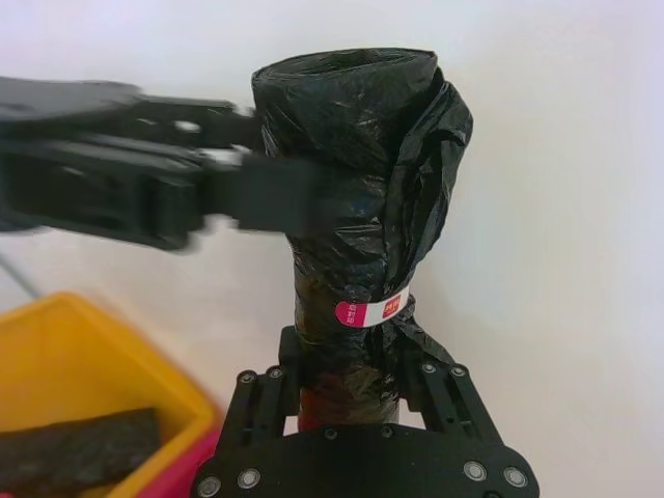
1. Out of the garbage bag at [357, 209] and the small red-and-white label at [371, 310], which one is the farther away?
Options: the garbage bag | the small red-and-white label
the small red-and-white label
2. depth of point [565, 195]
Options: 3.5cm | 16.6cm | 7.7cm | 1.6cm
16.6cm
3. Estimate how far from the lens point [166, 228] is.
Options: 8.4cm | 4.5cm
8.4cm
4. Which is further into the scene, point [219, 210] or point [112, 169]?
Options: point [112, 169] | point [219, 210]
point [219, 210]
5. How far does the camera sit from point [254, 404]?
Options: 40.0cm | 23.2cm | 7.8cm | 13.4cm
13.4cm
6. How much distance separates the camera from point [186, 39]?
Options: 23.9cm | 13.4cm
23.9cm
